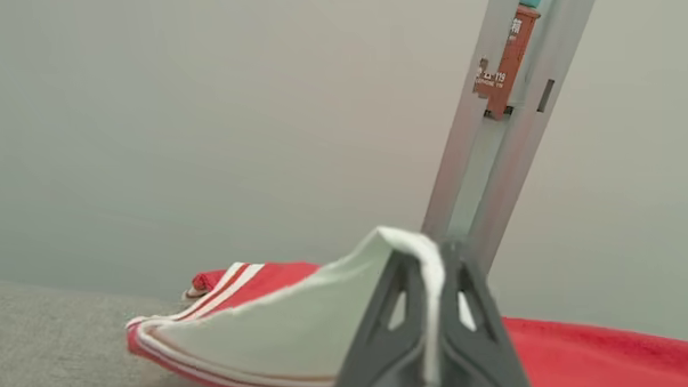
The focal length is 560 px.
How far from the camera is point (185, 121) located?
1.830ft

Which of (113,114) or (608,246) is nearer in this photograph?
(113,114)

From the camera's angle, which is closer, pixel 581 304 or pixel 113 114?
pixel 113 114

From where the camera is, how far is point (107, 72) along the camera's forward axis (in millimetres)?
534

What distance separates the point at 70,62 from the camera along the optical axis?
0.529 meters

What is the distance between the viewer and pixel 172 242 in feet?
1.993

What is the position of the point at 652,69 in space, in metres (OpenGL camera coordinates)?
(0.330, 0.135, -0.566)

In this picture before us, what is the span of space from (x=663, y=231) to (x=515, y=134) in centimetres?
24.9

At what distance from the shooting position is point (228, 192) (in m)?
0.590

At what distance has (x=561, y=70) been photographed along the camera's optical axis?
561 millimetres

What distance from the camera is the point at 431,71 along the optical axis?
0.558 m

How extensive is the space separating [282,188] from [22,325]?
1.075 ft

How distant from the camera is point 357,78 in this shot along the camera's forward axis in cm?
55.4

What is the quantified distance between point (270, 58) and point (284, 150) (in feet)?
0.297

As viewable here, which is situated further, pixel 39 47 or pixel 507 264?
pixel 507 264

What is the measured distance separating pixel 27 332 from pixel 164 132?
305 mm

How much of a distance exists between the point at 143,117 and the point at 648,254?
0.604 metres

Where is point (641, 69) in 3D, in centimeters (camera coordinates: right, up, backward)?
(31.7, 13.4, -56.5)

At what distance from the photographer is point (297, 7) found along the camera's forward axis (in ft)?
1.720

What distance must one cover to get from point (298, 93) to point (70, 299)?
0.301 meters

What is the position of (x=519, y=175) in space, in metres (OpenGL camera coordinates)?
(0.197, 0.021, -0.607)
